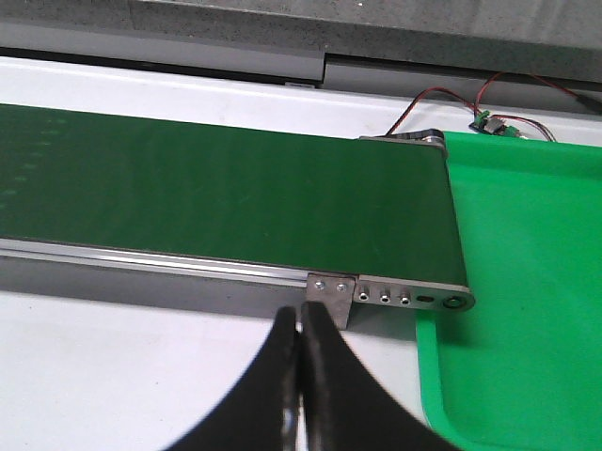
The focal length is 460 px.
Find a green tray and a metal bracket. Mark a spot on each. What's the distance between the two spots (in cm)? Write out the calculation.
Green tray: at (511, 368), depth ≈ 33.4 cm
Metal bracket: at (333, 290), depth ≈ 31.9 cm
Gap across the image ≈ 14.1 cm
Depth gap = 33.4 − 31.9 = 1.5 cm
Distance = √(gap across the image² + depth gap²) = √(14.1² + 1.5²) = 14.2 cm
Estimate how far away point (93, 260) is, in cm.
31.5
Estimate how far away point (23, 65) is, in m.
0.54
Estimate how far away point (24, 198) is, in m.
0.34
